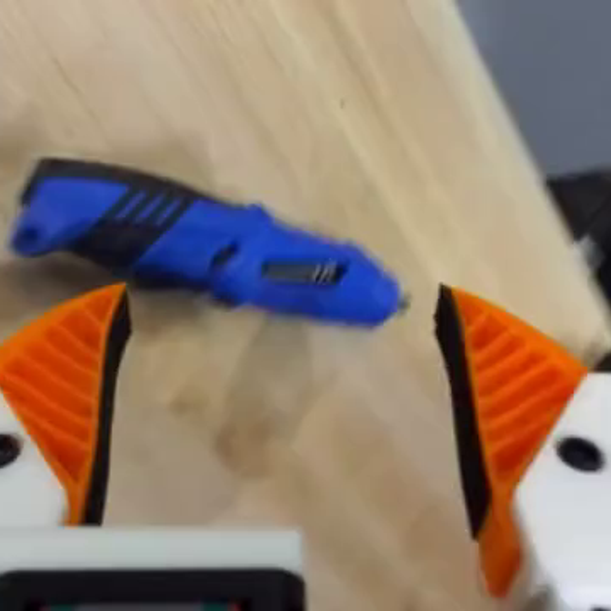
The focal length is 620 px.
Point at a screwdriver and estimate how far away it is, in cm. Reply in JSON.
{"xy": [199, 255], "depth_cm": 29.3}
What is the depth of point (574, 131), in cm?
127.1
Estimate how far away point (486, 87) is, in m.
0.454
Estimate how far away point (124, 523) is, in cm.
31.4
